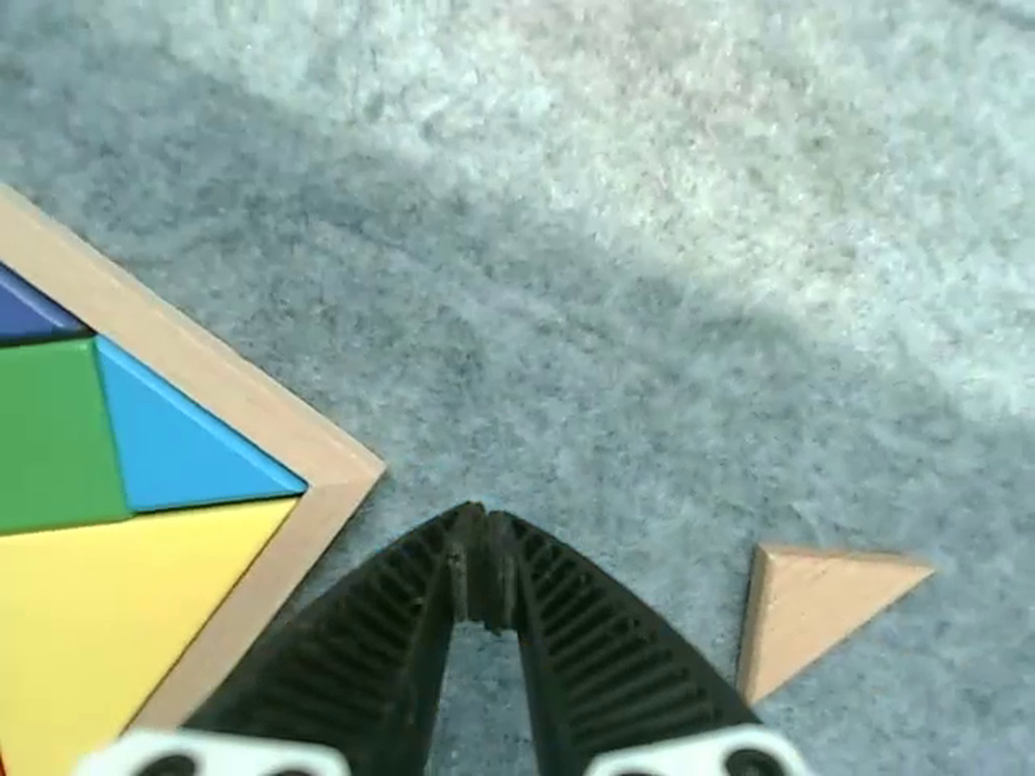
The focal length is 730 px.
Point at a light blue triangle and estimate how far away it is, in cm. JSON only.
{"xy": [181, 456], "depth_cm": 13.9}
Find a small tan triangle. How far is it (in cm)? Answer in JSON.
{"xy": [811, 597], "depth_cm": 14.5}
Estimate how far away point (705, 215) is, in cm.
14.2
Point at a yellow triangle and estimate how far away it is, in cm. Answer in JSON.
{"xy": [102, 602], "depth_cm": 14.3}
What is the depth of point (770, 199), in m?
0.14
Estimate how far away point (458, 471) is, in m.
0.15
